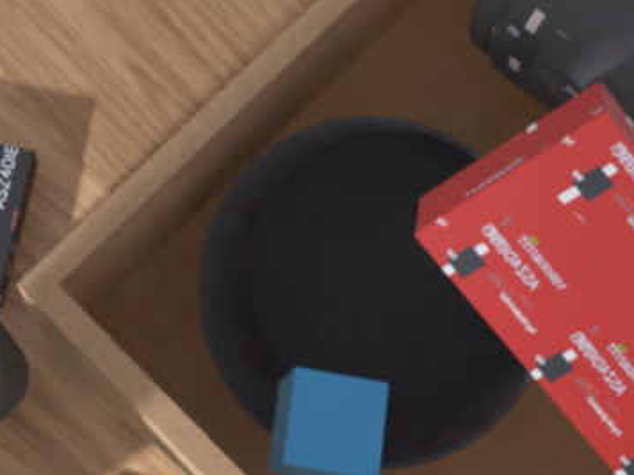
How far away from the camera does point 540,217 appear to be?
542 millimetres

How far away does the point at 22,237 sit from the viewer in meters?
0.726

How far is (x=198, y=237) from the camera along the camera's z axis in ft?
2.412

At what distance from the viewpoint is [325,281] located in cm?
71.5

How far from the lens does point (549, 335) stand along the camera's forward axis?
0.568 metres

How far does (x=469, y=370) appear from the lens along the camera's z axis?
70.6cm

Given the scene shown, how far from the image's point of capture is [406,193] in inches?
27.74

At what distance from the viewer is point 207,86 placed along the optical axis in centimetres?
75.7

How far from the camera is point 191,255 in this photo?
0.733 metres
